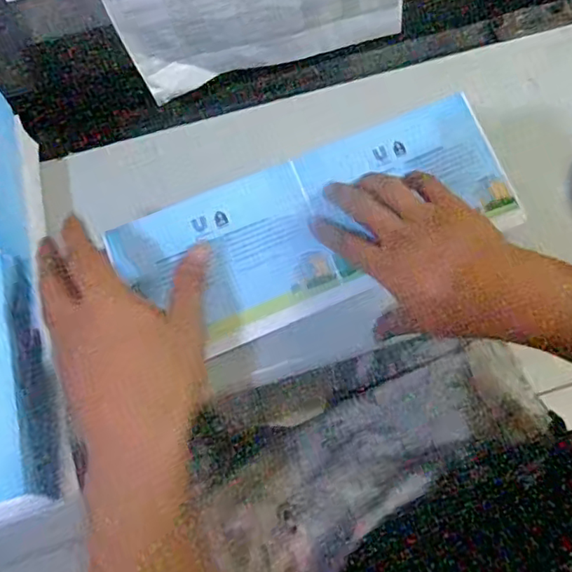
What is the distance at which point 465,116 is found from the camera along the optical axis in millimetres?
432

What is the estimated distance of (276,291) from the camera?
0.443m

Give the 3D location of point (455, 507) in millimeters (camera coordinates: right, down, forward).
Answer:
(138, 172, 480)

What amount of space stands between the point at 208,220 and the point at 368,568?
290mm

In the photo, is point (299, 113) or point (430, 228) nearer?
point (430, 228)

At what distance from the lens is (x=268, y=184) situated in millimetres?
446

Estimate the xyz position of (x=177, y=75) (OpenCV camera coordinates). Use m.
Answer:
(-0.115, -0.228, 0.584)

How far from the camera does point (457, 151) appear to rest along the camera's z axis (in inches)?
17.08

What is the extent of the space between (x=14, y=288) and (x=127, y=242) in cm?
8.0

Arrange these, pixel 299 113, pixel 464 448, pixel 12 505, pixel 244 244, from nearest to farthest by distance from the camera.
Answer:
pixel 12 505, pixel 244 244, pixel 464 448, pixel 299 113

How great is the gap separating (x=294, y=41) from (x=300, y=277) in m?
0.296

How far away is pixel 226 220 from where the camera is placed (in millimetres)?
440

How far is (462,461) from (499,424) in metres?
0.047

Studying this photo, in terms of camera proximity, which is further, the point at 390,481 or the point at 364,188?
the point at 390,481

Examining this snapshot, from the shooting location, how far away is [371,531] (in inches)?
18.84

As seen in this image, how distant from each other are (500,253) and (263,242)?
176 millimetres

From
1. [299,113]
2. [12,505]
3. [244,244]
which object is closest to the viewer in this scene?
[12,505]

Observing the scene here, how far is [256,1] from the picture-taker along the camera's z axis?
0.530 meters

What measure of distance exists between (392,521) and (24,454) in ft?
0.902

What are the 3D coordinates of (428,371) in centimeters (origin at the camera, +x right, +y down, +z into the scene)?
(12.9, 7.2, 51.5)

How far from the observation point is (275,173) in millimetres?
446

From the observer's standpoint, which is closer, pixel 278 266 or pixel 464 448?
pixel 278 266

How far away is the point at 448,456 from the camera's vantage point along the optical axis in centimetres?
49.2
